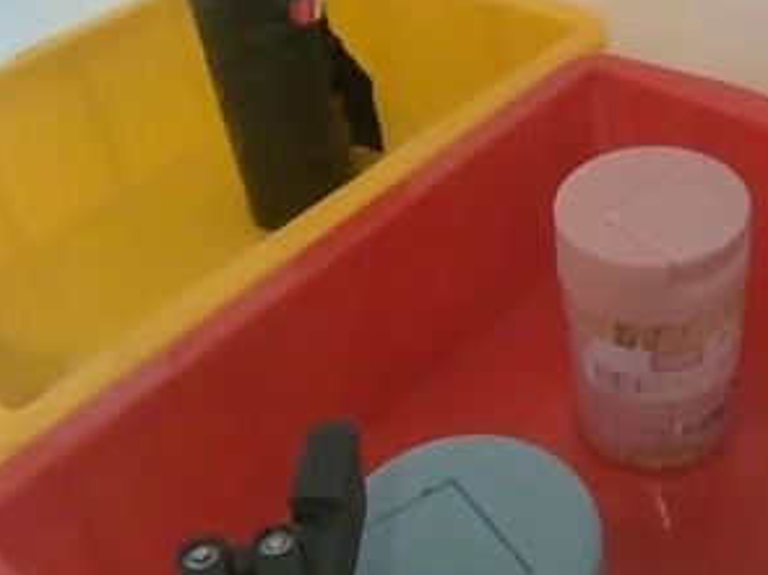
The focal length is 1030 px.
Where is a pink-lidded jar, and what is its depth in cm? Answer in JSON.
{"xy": [649, 219], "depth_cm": 25.1}
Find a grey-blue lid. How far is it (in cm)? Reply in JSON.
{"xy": [480, 537], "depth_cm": 18.3}
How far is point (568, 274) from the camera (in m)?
0.256
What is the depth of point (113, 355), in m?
0.244
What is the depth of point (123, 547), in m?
0.243
